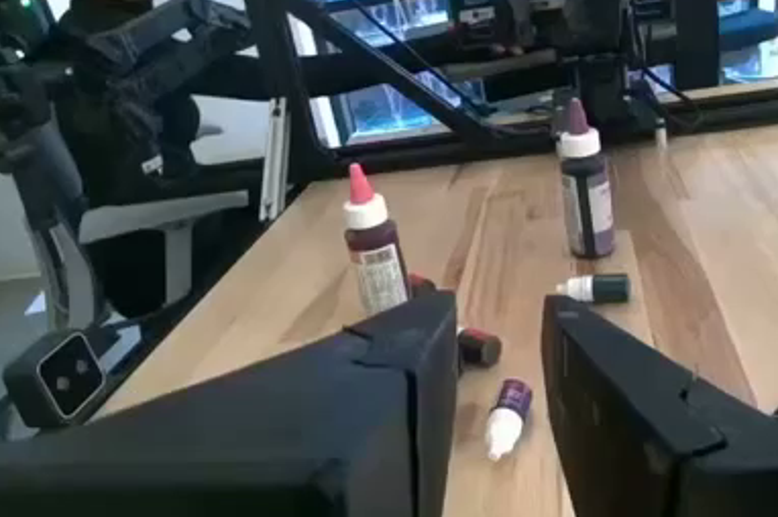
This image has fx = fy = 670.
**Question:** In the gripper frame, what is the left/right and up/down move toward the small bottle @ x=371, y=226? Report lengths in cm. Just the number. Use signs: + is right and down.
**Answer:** [-5.9, 10.3]

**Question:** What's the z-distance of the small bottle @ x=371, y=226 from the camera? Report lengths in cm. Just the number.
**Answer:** 42.3

